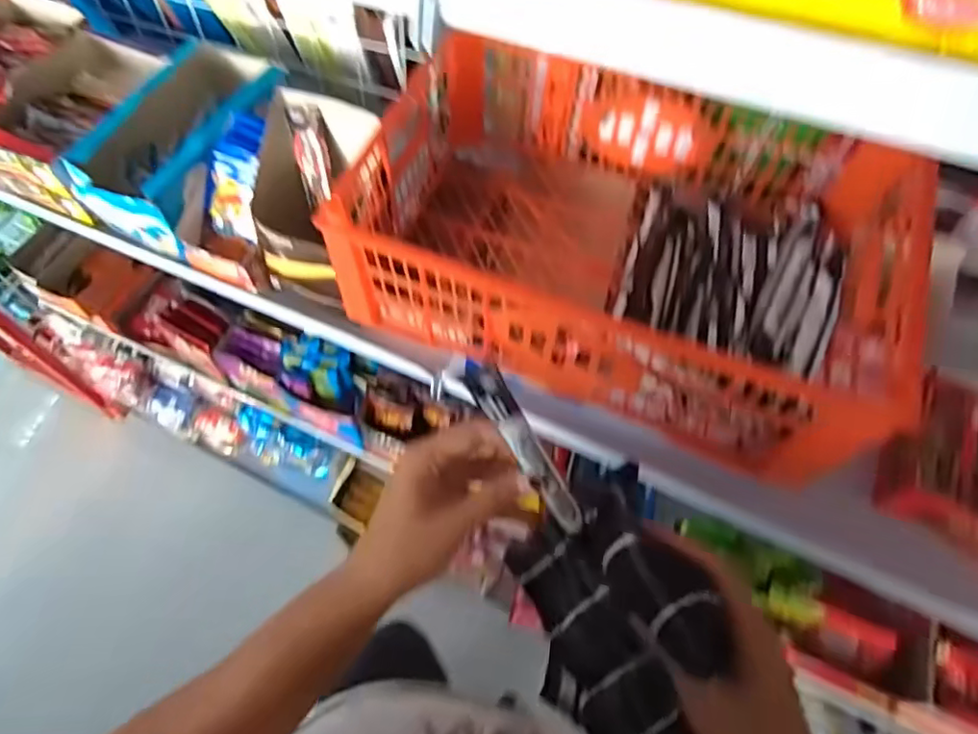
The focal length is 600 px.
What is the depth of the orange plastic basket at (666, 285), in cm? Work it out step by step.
Opposite edges: (317, 210), (923, 376)
Real size ~ 54.7 cm
Size in pixels = sqrt((923 - 317)**2 + (376 - 210)**2) = 628 px
Distance from the camera = focal length * real size / size in pixels = 600 * 54.7 / 628 = 52.3 cm
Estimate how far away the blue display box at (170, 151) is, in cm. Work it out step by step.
Opposite edges: (210, 46), (114, 229)
Real size ~ 24.2 cm
Size in pixels = sqrt((210 - 114)**2 + (229 - 46)**2) = 207 px
Distance from the camera = focal length * real size / size in pixels = 600 * 24.2 / 207 = 70.1 cm
